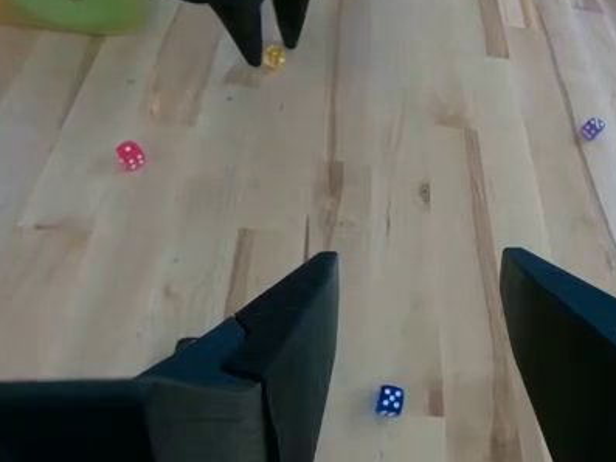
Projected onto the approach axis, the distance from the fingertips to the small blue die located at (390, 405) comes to 12.0 centimetres.
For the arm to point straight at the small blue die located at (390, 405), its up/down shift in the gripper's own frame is 14.9 centimetres down.
